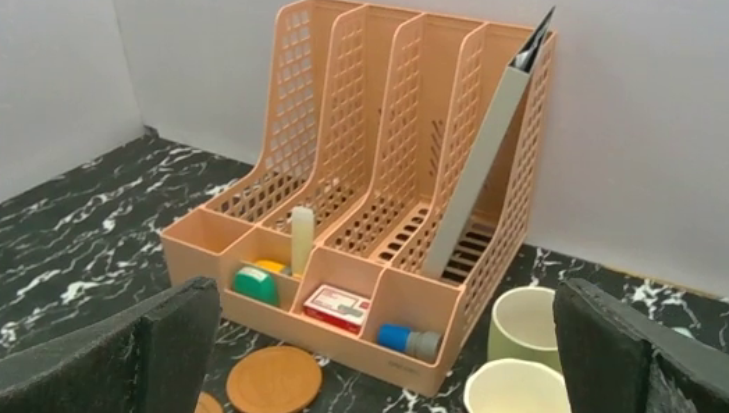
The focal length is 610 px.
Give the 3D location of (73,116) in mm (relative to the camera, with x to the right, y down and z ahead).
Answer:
(-465, -145, 1009)

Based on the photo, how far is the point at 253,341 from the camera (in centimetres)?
64.3

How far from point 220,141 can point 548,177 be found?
0.551 metres

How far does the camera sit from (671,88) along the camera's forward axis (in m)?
0.633

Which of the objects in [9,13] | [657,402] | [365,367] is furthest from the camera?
[9,13]

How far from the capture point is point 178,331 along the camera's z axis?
12.7 cm

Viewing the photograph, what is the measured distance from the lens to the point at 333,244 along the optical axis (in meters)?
0.677

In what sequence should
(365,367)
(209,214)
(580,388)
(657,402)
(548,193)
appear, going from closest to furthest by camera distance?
1. (657,402)
2. (580,388)
3. (365,367)
4. (209,214)
5. (548,193)

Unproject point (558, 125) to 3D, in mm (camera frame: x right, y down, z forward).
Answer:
(237, -98, 719)

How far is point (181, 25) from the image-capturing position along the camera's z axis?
37.98 inches

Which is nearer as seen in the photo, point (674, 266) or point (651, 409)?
point (651, 409)

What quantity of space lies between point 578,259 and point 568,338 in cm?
66.4

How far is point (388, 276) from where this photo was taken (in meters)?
0.598

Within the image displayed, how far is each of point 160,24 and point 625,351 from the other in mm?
1012

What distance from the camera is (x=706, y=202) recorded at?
2.179 feet

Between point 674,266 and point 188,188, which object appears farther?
point 188,188

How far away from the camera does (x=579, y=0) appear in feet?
2.123

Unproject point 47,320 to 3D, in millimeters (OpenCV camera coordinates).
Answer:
(-343, 124, 680)

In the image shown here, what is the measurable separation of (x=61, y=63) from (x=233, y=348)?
0.598 meters

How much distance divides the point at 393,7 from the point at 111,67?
552 mm

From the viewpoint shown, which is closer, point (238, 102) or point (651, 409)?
point (651, 409)

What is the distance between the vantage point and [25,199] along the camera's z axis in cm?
90.0

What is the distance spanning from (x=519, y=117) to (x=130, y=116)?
0.730 m
